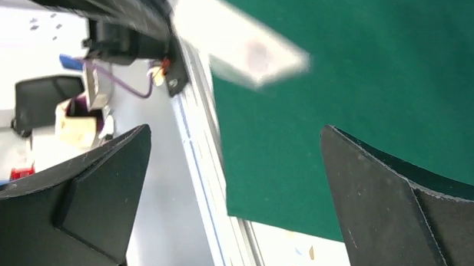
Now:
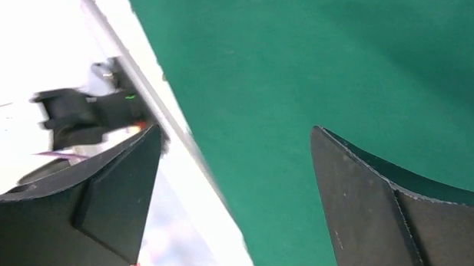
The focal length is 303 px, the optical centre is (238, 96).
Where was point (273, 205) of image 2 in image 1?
[267, 162]
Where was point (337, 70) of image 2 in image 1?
[369, 59]
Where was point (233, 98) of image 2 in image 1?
hidden
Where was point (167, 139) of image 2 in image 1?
[189, 82]
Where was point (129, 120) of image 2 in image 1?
[159, 55]
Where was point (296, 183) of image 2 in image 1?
[296, 148]
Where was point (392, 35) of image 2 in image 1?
[426, 42]
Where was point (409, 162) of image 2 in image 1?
[401, 150]
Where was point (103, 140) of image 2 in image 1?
[129, 64]
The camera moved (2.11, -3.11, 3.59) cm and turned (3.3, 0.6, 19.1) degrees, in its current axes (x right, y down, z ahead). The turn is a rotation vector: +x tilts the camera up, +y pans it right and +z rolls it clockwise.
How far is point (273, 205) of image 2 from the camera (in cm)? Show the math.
In image 1: (267, 162)
Lens distortion: small
Without the rotation = (267, 162) rotated by (-3.3, -0.6, -19.1) degrees = (287, 167)
Shift in y = 167 − 205 = -38 px
Pixels from centre = 167 − 96 = 71 px
Depth = (focal length × move down − pixels from centre × move ahead) ÷ shift = (303 × (-3.11) − 71 × 3.59) ÷ (-38) = (-942.33 − 254.89) ÷ (-38) = -1197.22 ÷ (-38) = 31.5 cm
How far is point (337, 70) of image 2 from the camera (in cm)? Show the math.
In image 1: (369, 59)
Lens distortion: small
Without the rotation = (369, 59) rotated by (-3.3, -0.6, -19.1) degrees = (348, 37)
Shift in y = 37 − 70 = -33 px
Pixels from centre = 37 − 96 = -59 px
Depth = (focal length × move down − pixels from centre × move ahead) ÷ shift = (303 × (-3.11) − (-59) × 3.59) ÷ (-33) = (-942.33 − (-211.81)) ÷ (-33) = -730.52 ÷ (-33) = 22.1 cm
